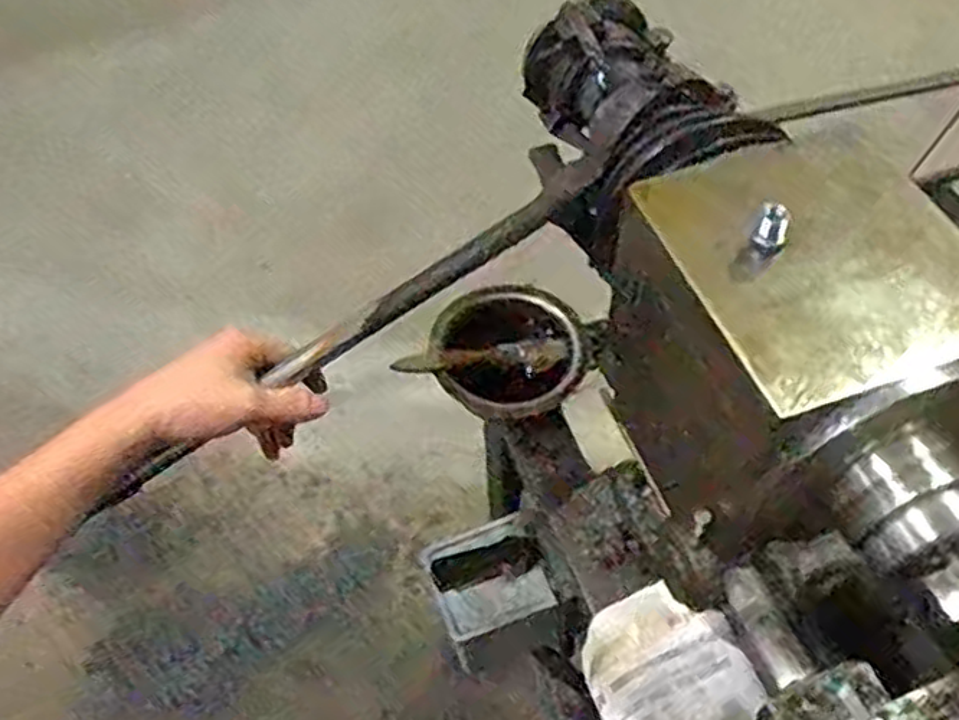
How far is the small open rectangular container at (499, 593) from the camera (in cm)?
75.4
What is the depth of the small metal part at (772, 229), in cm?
47.0
